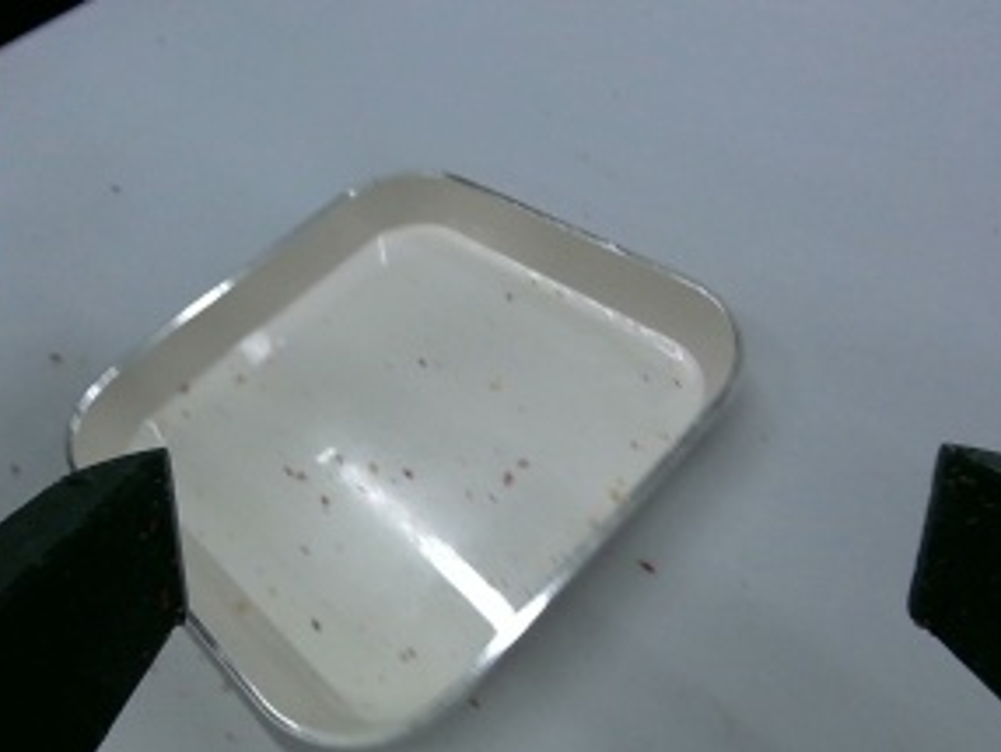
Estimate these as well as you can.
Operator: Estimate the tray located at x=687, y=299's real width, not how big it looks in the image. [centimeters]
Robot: The physical width of the tray located at x=687, y=299 comes out to 15cm.
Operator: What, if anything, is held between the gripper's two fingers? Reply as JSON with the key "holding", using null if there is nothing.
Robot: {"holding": null}
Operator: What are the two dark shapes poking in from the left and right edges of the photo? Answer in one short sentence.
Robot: They are the fingers of the gripper.
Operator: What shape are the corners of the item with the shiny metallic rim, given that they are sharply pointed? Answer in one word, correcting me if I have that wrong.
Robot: Rounded
